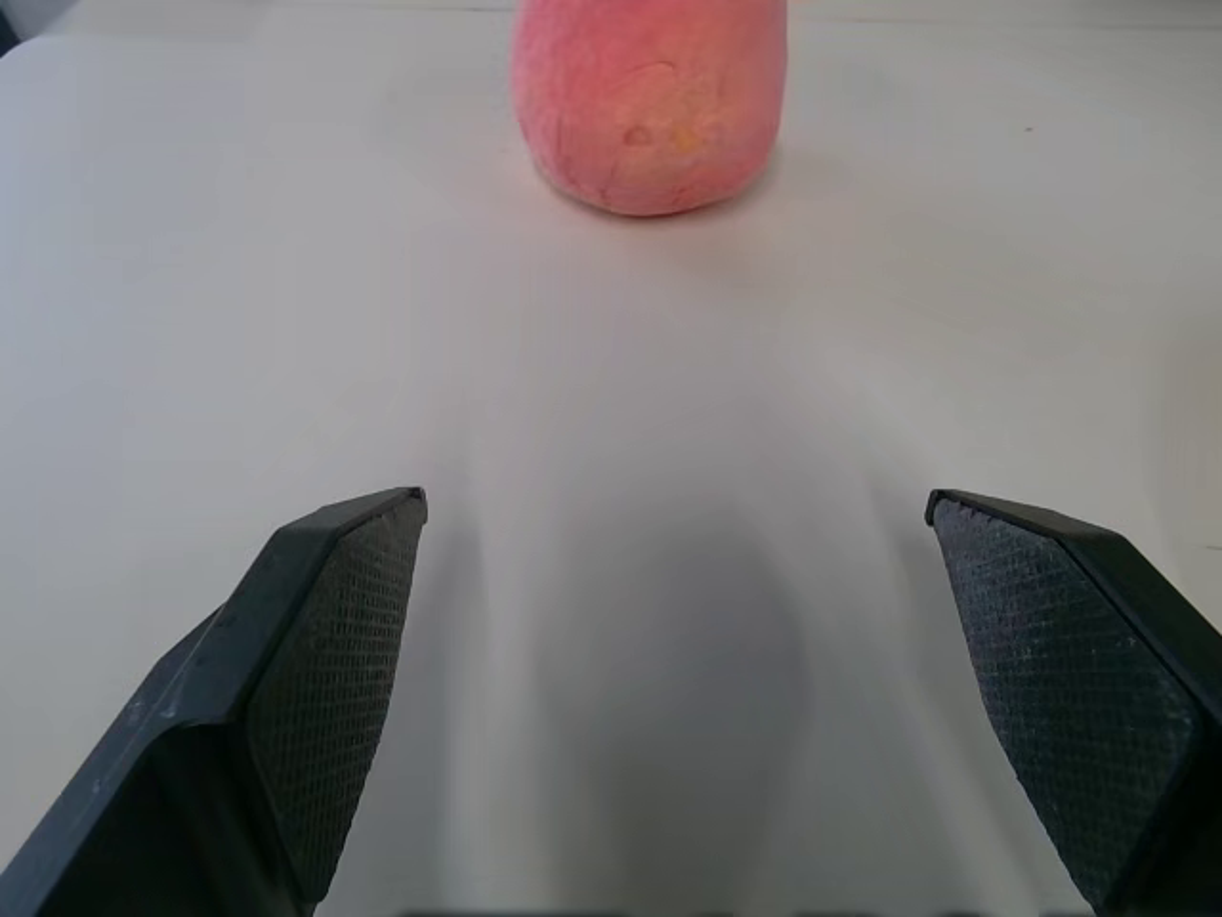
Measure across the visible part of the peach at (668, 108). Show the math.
Real size: about 6.2 cm
Edge pixels: (514, 108), (779, 108)
Size in pixels = 779 - 514 = 265 px
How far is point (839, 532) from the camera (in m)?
0.129
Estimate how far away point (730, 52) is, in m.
0.158
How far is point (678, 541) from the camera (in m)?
0.127
